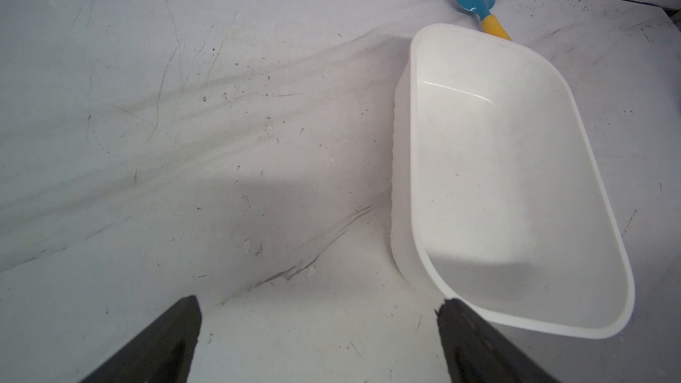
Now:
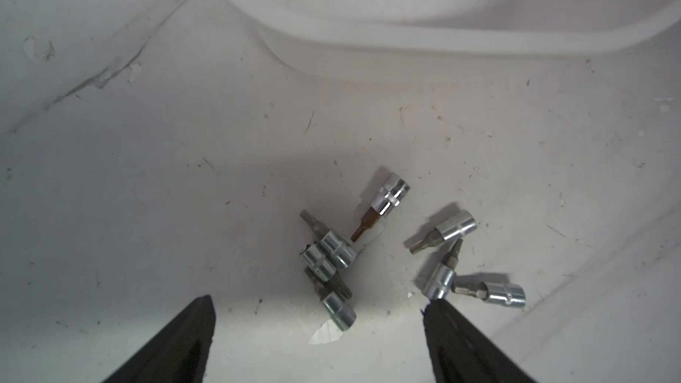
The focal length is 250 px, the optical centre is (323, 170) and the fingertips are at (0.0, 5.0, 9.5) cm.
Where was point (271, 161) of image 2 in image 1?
[395, 350]
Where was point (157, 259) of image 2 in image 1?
out of view
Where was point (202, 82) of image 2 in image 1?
[353, 285]
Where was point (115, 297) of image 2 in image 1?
out of view
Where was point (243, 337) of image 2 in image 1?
out of view
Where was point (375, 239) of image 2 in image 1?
out of view
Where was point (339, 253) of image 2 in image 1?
out of view
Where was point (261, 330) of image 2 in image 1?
out of view
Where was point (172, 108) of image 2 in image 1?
[332, 301]
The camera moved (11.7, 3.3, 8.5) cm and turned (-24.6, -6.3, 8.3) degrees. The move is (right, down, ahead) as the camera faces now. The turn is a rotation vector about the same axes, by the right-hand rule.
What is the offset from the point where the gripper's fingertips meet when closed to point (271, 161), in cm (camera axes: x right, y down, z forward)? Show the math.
In image 1: (395, 350)
Lens distortion: small
With the camera's turn undone = (395, 350) rotated by (24.6, 6.3, -8.3) degrees = (426, 212)
Disparity in x = 426 - 271 = 155 px
Pixels from centre = 426 - 323 = 103 px
Depth = (focal length * move right - pixels from centre * move ahead) / disparity = (250 * 11.7 - 103 * 8.5) / 155 = (2925 - 875.5) / 155 = 2049.5 / 155 = 13.2 cm
Right of the camera = (x - centre x) * depth / focal length = (271 - 323) * 13.2 / 250 = -2.7 cm
Down from the camera = (y - centre y) * depth / focal length = (161 - 170) * 13.2 / 250 = -0.5 cm
From the fingertips = (right, down, depth) - fingertips = (-2.7, -0.5, 13.2) - (0.0, 5.0, 9.5) = (-2.7, -5.5, 3.7) cm
Would the fingertips close on that exact spot? no
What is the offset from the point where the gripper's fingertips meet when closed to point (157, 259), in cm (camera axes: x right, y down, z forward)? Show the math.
In image 1: out of view, so can't triangulate
Depth ~ 13.2 cm
Right of the camera ~ -8.8 cm
Down from the camera ~ 4.4 cm
From the fingertips = (right, down, depth) - fingertips = (-8.8, 4.4, 13.2) - (0.0, 5.0, 9.5) = (-8.8, -0.6, 3.7) cm
Would the fingertips close on that exact spot? no
